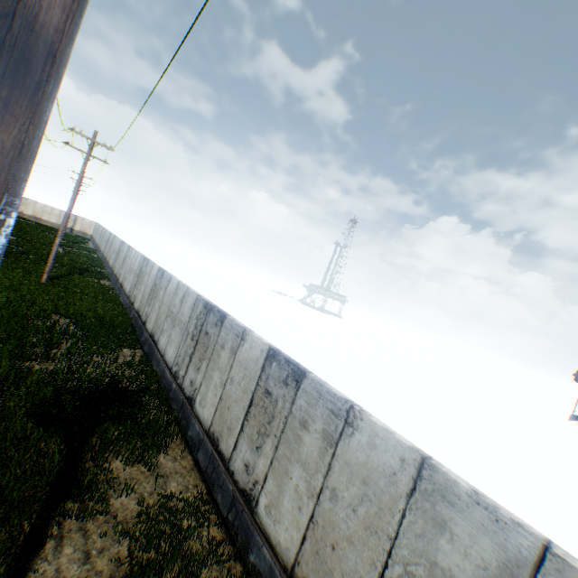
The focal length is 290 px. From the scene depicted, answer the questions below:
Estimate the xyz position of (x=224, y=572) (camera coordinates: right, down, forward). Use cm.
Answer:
(-116, 511, 521)

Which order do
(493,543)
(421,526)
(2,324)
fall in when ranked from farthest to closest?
(2,324) → (421,526) → (493,543)

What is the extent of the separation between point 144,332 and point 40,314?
425cm

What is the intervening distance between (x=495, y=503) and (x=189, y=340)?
29.0ft

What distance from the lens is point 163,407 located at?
8.86 m

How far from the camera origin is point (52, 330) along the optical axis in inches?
460

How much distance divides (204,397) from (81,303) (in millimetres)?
12436

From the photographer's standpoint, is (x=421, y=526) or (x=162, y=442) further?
(x=162, y=442)

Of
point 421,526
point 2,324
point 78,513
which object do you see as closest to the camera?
point 421,526

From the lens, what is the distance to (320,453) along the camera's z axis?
15.8 ft

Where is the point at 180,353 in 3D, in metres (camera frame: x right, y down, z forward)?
(-3.83, 2.27, 10.18)

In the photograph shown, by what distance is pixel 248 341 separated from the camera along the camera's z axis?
23.6ft

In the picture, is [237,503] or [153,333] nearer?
[237,503]

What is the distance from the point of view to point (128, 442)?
7188mm

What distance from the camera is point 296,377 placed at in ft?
18.6

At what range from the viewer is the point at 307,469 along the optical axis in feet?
16.1

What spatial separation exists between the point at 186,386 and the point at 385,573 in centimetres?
708

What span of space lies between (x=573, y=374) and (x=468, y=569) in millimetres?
66216

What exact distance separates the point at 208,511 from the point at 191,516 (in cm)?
42

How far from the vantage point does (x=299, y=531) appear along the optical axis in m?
4.71

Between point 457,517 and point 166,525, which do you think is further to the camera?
point 166,525

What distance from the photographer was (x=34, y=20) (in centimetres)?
76

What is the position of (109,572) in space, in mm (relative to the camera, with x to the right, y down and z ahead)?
(-2850, 4500, 4594)
